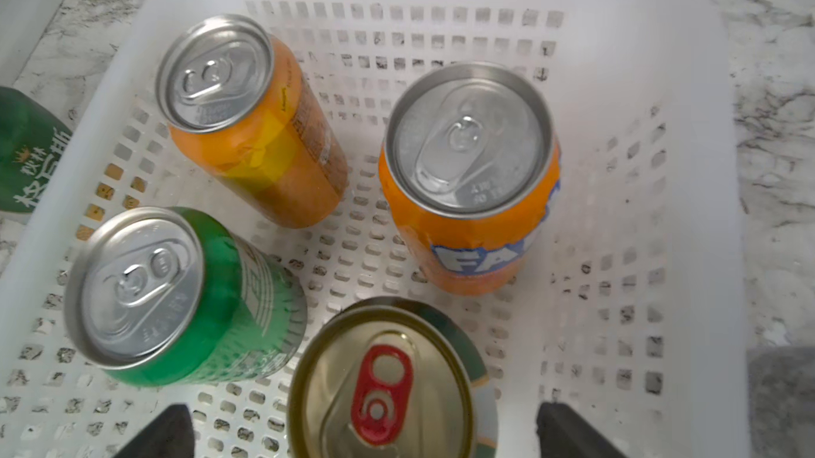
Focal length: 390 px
left or right: which way must the plainer orange can near column 472, row 149 be moved to line up with the gripper? Left
Which horizontal direction in the frame should the gripper slide to line up with the green can near column 183, row 306? Left
Quick one: down or up in the image to get the gripper lined up with the plainer orange can near column 472, row 149? Up
To put the green can near column 183, row 306 at the plainer orange can near column 472, row 149, which way in the frame must it move? Answer with up or down. Up
